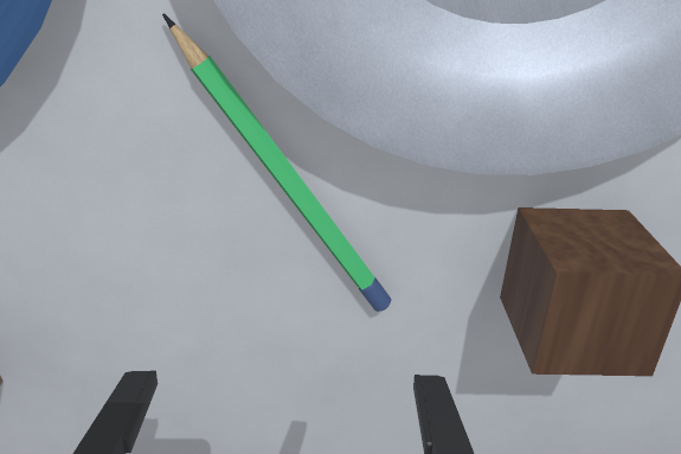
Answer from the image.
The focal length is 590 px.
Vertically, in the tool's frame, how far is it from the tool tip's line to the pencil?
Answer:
up: 1.6 cm
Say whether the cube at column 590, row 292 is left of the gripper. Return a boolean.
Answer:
false
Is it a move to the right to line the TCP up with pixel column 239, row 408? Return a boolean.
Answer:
false
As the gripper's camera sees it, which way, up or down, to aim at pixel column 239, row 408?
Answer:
down
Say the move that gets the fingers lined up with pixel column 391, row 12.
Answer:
right: 2.9 cm / up: 7.0 cm
